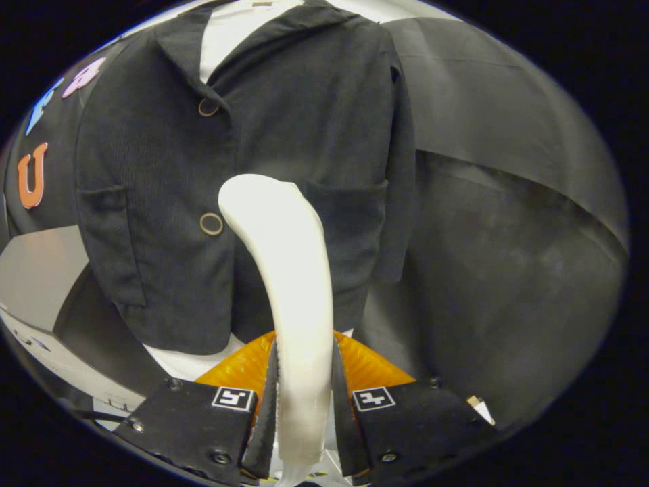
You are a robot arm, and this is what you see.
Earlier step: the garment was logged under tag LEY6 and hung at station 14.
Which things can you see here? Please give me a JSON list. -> ["dark jacket", "round buttons", "white curved object", "gripper fingers", "black and white markers", "colourful letters", "grey box-like object"]
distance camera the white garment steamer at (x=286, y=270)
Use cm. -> Relative to the camera, the white garment steamer at (x=286, y=270) sits at a depth of 11.3 cm.
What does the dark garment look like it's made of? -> It seems to be made of a dark woven fabric.
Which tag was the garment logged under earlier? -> The garment was logged under tag LEY6.
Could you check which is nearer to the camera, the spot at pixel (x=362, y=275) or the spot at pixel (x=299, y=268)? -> In this photo, of the spot at pixel (x=362, y=275) and the spot at pixel (x=299, y=268), the one closer to the camera is the spot at pixel (x=299, y=268).
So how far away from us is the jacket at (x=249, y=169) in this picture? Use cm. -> The distance from the camera to the jacket at (x=249, y=169) is 15.5 cm.
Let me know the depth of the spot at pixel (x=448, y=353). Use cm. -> Relative to the camera, the spot at pixel (x=448, y=353) sits at a depth of 47.4 cm.
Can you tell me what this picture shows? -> A gripper holds a smooth white object with a rounded end in front of a dark buttoned jacket, with dark panels around it and colourful letters on the left.
